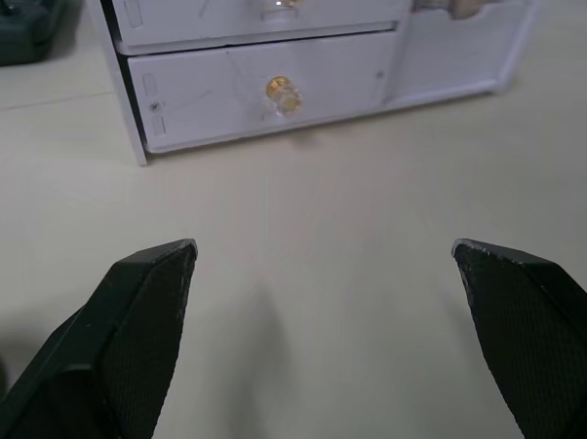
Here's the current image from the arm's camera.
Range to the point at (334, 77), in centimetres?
It's 22.7 cm away.
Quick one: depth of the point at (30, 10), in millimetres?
Around 296 mm.
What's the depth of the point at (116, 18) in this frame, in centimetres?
The depth is 17.6 cm.
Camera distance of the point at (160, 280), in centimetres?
I'd say 7.5 cm.
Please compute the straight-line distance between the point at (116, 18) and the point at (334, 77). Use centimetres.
About 11.9 cm, straight-line.
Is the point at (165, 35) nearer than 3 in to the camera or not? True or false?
false
